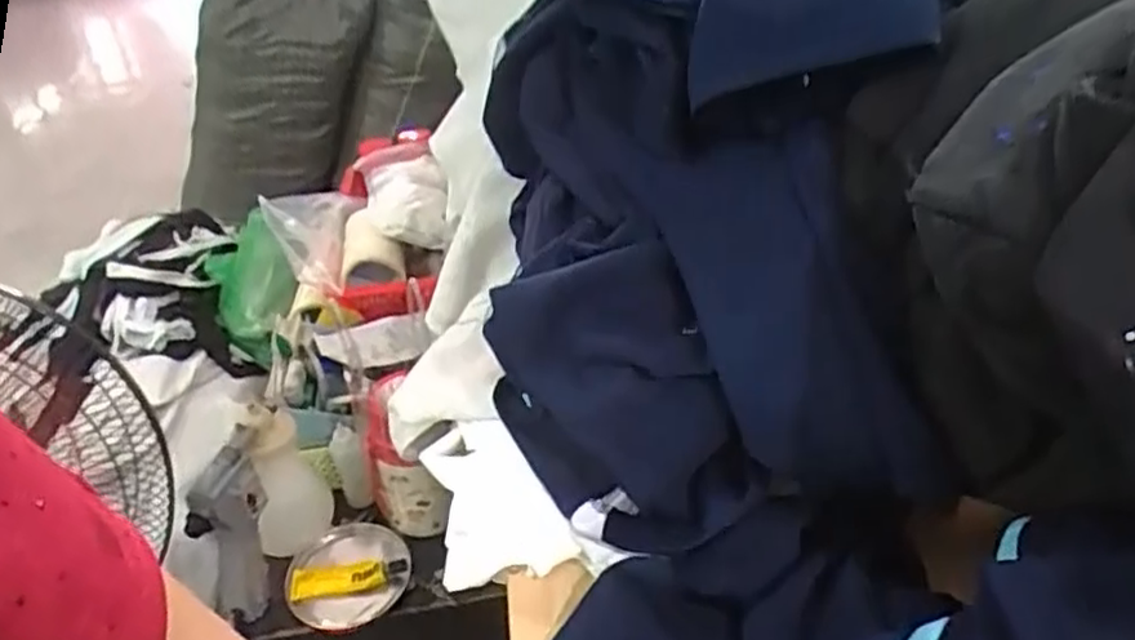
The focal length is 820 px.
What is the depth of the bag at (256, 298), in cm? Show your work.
Opposite edges: (257, 207), (268, 369)
Physical size: about 30.5 cm
Size in pixels = sqrt((268 - 257)^2 + (369 - 207)^2) = 162 px
Distance from the camera = focal length * physical size / size in pixels = 820 * 30.5 / 162 = 154.4 cm
